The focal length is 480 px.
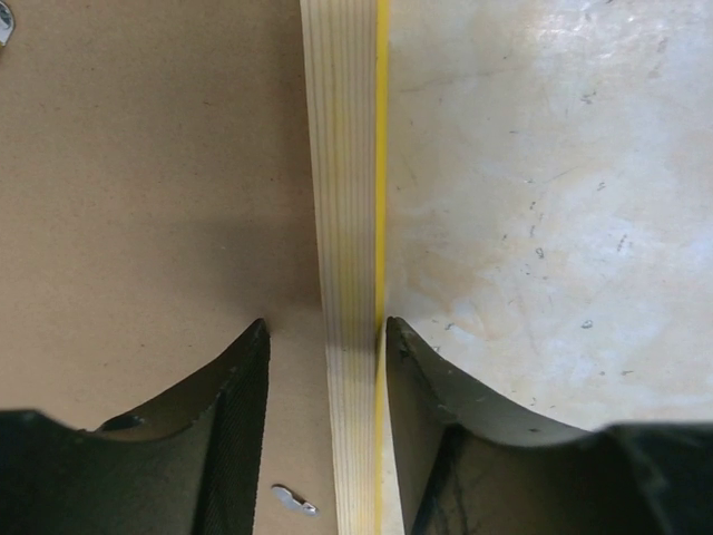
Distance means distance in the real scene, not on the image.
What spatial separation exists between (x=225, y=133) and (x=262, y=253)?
0.115 feet

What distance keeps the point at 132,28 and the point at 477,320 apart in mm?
121

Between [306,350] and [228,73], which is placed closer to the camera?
[228,73]

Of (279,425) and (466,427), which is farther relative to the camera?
(279,425)

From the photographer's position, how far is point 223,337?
15.8 centimetres

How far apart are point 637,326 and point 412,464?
86 mm

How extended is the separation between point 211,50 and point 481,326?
106 millimetres

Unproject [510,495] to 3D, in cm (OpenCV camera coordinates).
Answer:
(1.6, 2.4, 5.1)

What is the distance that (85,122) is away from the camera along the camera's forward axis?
0.400ft

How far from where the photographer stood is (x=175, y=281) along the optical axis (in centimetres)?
14.7

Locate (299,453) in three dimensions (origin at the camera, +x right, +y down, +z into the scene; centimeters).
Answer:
(-2.2, 7.2, 18.4)

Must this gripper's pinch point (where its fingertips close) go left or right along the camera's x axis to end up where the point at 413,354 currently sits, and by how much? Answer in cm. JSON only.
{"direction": "right", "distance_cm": 2.2}

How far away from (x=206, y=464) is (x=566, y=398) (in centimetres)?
13.0

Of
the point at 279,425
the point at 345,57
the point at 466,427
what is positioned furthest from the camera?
the point at 279,425

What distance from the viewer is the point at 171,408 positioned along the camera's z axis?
8.0 centimetres

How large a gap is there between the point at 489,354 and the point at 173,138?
113 millimetres

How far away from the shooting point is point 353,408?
15.9cm

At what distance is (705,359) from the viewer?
0.14 m

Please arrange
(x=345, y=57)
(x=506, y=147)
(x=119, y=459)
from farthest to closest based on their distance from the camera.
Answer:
1. (x=506, y=147)
2. (x=345, y=57)
3. (x=119, y=459)

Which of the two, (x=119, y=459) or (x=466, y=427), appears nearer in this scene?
(x=119, y=459)

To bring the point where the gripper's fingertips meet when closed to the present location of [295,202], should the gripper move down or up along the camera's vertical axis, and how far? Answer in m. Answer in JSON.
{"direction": "up", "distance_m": 0.036}

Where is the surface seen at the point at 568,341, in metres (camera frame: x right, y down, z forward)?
(0.063, 0.022, 0.148)

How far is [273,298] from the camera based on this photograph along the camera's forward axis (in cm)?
14.4

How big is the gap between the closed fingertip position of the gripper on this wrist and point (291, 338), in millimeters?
13

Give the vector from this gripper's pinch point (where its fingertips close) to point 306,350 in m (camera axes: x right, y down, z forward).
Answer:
(-0.008, 0.007, 0.005)

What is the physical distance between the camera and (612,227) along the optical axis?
12.6cm

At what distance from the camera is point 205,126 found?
11.7cm
